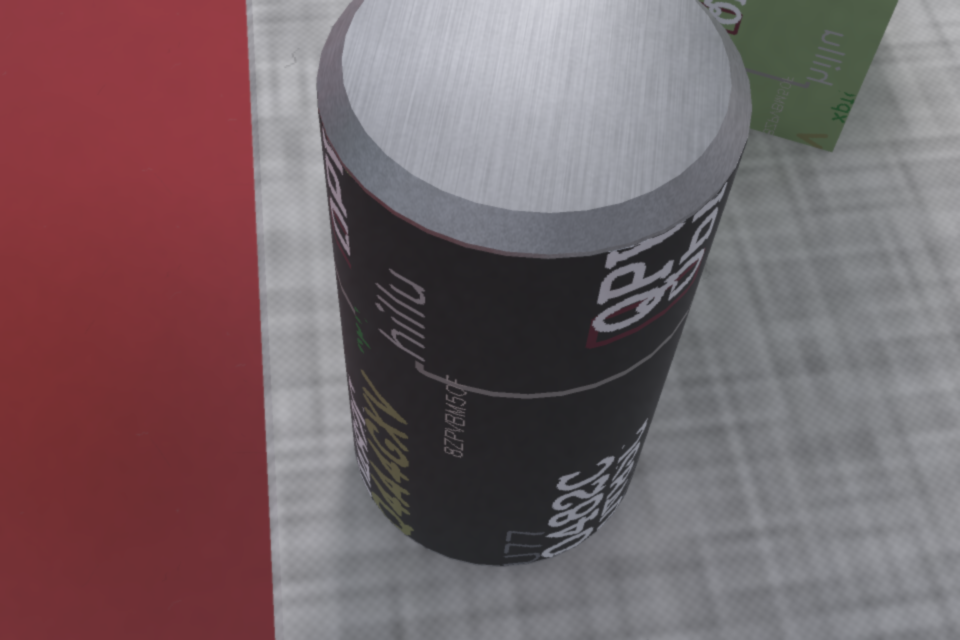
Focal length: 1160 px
**So how far away from us is the can at pixel (519, 249) in this picture?**
Around 15.8 centimetres.

**What's the range from the camera to the surface at (778, 519)?**
I'd estimate 26.7 centimetres.

**distance from the can at pixel (519, 249) to the surface at (573, 501)?**
About 8.8 centimetres.

**From where this photo was taken, how far away is the surface at (638, 173)?**
Its depth is about 16.2 centimetres.

**At what distance from the camera does the surface at (573, 501) appear?**
23.2 centimetres or so.

**Tell me how far into the scene the surface at (367, 370) sits, measured from the camera.**
Around 21.0 centimetres.

**How much farther from the camera is the surface at (321, 388) than the surface at (378, 466)?**
Looks like 4.1 centimetres.

**Check: the surface at (726, 251) nearer than 42 centimetres to camera? Reply YES or NO.**
YES

